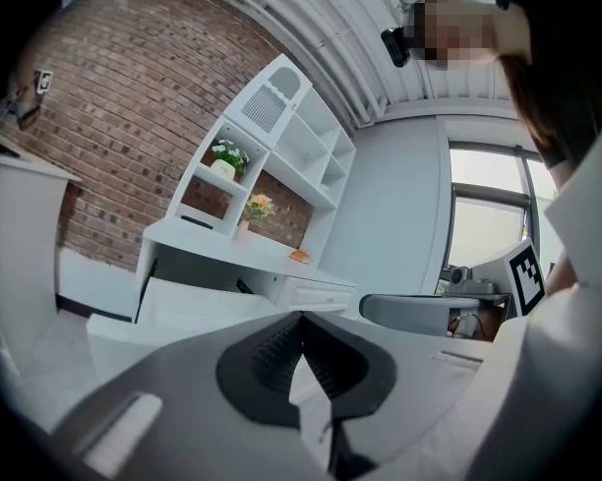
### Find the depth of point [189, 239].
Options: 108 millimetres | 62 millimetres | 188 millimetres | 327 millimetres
327 millimetres

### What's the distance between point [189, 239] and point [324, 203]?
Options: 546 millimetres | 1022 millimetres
1022 millimetres

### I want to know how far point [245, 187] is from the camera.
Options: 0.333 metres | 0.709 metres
0.709 metres

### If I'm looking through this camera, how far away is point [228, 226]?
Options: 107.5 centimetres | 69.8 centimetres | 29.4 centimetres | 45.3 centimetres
69.8 centimetres

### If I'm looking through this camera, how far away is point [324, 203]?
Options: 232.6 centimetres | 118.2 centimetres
118.2 centimetres

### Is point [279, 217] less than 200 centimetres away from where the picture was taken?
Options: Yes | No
Yes

